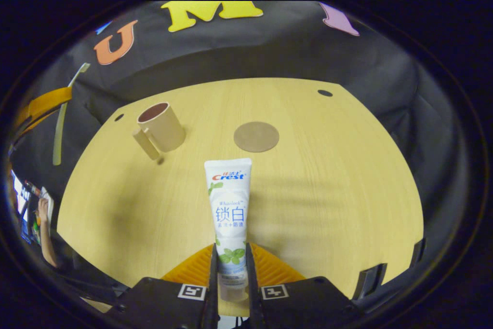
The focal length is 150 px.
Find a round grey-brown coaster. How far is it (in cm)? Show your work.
Location: (256, 134)
Endpoints: (233, 137), (278, 137)
Span in the image = 278 − 233 = 45 px
Real span ≈ 8.8 cm
Distance = focal length × real span / span in the image = 150 × 8.8 / 45 = 29.3 cm
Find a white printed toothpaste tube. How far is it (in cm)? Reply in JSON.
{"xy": [228, 172], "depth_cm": 12.5}
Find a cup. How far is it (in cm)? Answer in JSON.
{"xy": [159, 135], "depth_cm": 25.5}
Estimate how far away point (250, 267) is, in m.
0.094
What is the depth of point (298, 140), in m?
0.271
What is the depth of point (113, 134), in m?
0.409
